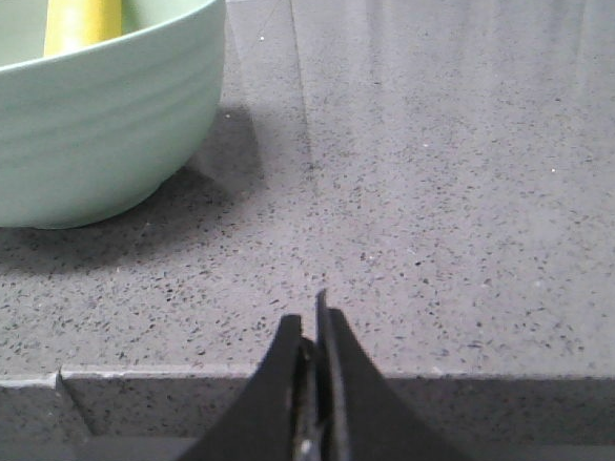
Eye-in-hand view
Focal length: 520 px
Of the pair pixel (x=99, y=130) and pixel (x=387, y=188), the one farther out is pixel (x=387, y=188).
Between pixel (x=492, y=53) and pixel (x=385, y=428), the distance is 42 centimeters.
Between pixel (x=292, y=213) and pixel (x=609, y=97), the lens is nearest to pixel (x=292, y=213).
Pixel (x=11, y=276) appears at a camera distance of 25 centimeters.
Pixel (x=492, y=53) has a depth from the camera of 43 centimeters.
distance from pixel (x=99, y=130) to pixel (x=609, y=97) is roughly 31 centimeters
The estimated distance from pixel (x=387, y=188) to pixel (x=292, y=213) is 5 centimeters.
